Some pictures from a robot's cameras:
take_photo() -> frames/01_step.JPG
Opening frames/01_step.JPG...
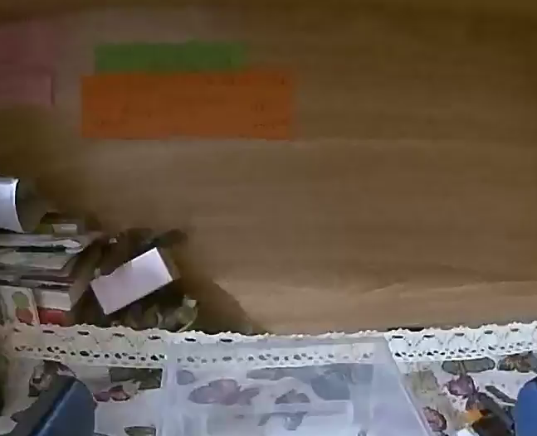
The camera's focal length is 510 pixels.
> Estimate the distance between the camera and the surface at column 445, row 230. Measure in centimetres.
51.9
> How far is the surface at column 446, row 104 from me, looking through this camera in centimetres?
47.8
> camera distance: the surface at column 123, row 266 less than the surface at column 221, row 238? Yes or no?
yes
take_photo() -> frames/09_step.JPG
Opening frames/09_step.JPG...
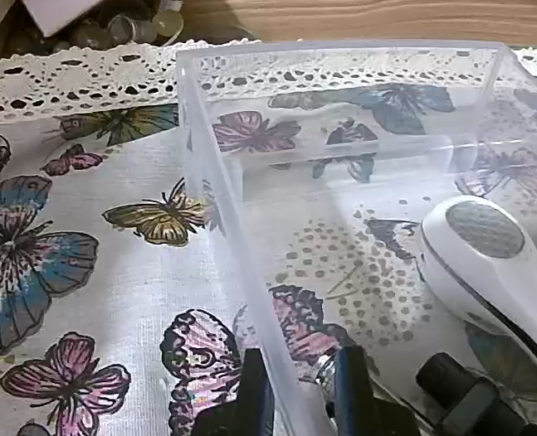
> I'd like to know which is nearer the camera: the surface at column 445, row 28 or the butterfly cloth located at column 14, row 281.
butterfly cloth located at column 14, row 281
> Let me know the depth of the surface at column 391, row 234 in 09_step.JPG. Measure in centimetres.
23.0
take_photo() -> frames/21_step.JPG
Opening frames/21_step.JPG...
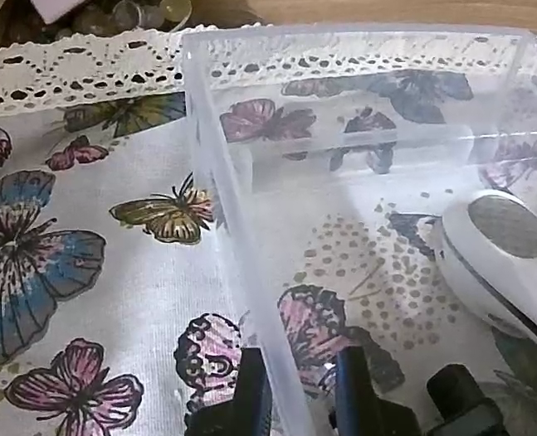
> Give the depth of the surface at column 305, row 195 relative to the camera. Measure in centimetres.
23.0
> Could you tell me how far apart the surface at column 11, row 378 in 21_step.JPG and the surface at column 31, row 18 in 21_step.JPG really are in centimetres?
18.9
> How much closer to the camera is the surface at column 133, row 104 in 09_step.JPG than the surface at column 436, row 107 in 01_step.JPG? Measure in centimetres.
21.6
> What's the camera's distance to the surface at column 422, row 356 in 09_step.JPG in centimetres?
18.7
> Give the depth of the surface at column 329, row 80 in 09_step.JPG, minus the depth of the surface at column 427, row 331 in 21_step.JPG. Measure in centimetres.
4.1
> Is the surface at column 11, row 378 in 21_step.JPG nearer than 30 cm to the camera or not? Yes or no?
yes
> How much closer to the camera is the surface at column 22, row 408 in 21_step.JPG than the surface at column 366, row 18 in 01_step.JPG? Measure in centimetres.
29.5
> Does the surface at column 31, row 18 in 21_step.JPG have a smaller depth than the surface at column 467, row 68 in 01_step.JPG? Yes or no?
yes
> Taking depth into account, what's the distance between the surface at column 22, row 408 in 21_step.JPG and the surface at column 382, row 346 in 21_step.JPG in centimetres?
13.1
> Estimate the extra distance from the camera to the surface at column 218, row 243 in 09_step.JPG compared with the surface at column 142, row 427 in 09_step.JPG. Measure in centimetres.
6.4
